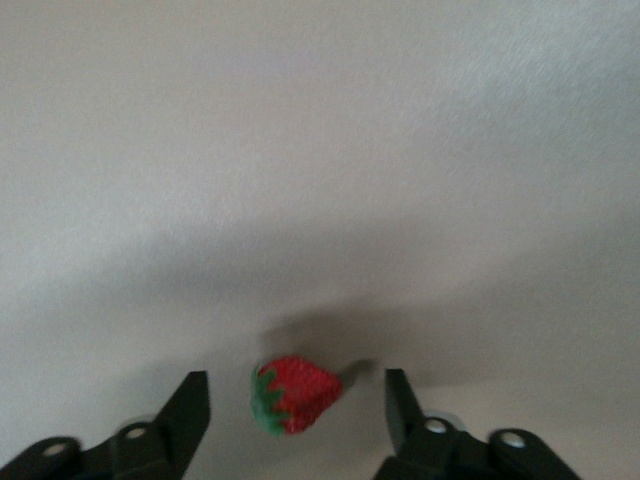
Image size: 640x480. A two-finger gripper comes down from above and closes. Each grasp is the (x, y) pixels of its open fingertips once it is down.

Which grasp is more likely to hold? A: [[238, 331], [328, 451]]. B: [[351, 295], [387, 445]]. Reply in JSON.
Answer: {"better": "A", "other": "misses"}

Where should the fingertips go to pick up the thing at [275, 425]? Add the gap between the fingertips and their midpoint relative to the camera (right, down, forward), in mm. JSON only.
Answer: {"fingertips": [[230, 394], [363, 380]], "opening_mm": 64, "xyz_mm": [-13, 67, 176]}

